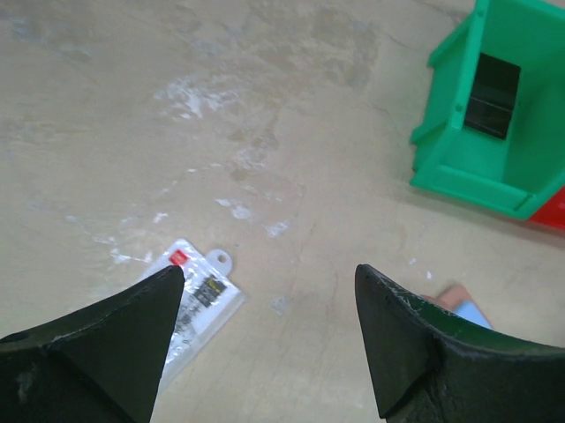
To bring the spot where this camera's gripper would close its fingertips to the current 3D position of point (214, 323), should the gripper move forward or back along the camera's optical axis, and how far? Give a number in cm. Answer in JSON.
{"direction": "forward", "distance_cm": 15.3}

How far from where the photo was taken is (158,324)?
116mm

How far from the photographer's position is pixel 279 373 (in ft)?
1.009

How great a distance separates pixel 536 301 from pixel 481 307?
62mm

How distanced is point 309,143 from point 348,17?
14.6 centimetres

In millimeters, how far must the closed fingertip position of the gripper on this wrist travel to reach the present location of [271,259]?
171

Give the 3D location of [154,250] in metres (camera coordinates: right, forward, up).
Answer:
(-0.117, 0.305, -0.032)

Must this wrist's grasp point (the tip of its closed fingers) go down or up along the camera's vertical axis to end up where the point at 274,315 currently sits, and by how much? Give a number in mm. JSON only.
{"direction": "down", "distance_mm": 68}

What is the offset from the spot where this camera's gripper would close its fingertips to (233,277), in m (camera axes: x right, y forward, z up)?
(-0.040, 0.164, -0.032)

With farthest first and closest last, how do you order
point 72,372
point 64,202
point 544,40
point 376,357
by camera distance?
point 544,40 > point 64,202 > point 376,357 > point 72,372

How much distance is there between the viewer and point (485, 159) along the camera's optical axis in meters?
0.357

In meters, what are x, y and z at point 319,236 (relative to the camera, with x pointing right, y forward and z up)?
(0.031, 0.327, -0.021)

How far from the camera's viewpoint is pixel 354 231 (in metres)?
0.332

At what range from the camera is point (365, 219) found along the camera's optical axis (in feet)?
1.097

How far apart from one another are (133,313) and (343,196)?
0.261 metres

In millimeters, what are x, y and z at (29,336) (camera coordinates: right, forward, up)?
(-55, 72, -26)

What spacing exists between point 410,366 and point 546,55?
1.281 feet

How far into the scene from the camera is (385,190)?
341 mm

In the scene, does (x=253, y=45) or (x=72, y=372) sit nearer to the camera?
(x=72, y=372)

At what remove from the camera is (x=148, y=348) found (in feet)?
0.354

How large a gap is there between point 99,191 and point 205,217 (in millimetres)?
97

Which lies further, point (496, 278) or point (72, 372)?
point (496, 278)

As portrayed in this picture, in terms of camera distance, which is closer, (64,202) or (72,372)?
(72,372)

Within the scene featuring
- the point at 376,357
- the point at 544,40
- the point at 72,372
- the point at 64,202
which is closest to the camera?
the point at 72,372

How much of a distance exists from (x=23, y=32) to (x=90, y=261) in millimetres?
222

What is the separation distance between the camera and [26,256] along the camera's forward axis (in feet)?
0.957

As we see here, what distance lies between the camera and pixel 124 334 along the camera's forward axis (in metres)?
0.092
